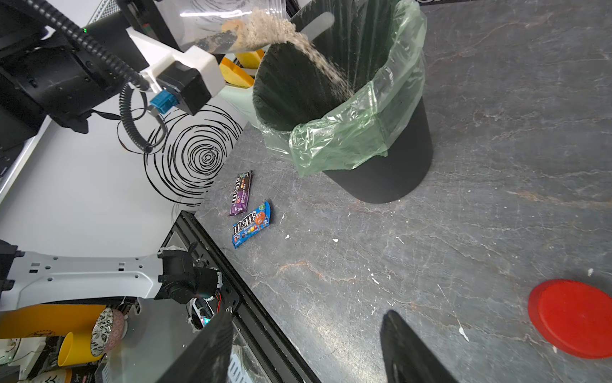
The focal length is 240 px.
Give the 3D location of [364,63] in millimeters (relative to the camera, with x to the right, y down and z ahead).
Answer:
(86, -174, 346)

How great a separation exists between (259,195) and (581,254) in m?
0.56

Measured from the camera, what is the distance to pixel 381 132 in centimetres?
24.8

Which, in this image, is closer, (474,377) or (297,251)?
(474,377)

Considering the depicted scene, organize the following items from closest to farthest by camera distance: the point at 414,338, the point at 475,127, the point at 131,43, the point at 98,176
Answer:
the point at 414,338
the point at 131,43
the point at 475,127
the point at 98,176

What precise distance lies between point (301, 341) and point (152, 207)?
0.59 metres

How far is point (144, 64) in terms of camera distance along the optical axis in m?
0.23

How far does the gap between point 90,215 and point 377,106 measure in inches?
30.43

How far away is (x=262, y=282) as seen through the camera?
0.52 m

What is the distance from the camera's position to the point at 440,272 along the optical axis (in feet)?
1.14

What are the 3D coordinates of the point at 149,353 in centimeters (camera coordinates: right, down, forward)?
(-41.8, 40.1, 65.0)

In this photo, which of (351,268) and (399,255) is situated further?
(351,268)

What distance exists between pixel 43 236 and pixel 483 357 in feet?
2.98

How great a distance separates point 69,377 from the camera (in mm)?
718

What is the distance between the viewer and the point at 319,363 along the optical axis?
0.40 meters

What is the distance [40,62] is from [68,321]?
0.91m

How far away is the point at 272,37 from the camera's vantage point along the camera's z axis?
0.852 feet

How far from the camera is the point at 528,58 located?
373 millimetres

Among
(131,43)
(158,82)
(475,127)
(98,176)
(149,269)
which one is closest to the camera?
(158,82)

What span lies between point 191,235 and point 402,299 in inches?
23.54

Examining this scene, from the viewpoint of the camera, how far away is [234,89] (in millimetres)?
535

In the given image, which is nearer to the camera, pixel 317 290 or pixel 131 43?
pixel 131 43

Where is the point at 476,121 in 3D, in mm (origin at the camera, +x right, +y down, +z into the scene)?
(277, -106, 385)
